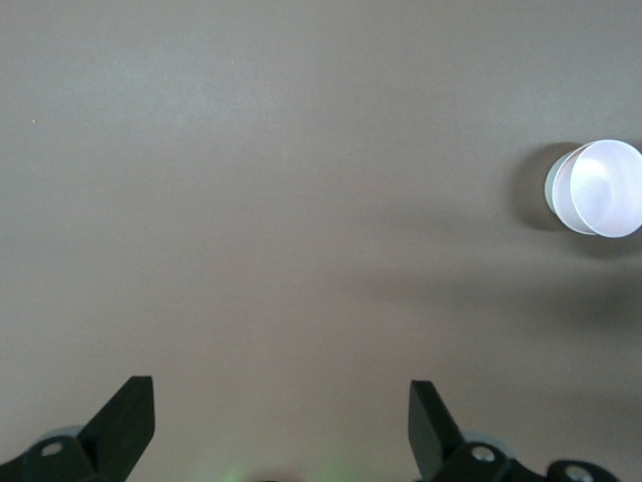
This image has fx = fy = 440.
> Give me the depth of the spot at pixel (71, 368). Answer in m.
0.656 metres
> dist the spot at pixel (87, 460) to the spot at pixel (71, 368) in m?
0.654 metres
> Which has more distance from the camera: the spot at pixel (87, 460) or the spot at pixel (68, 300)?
The spot at pixel (68, 300)
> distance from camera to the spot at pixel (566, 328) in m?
0.631 metres
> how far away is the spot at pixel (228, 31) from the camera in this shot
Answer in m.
0.561 metres
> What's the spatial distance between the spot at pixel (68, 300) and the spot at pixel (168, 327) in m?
0.155 metres
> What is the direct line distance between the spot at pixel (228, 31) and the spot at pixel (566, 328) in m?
0.625 metres
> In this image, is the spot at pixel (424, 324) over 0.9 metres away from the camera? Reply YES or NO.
NO
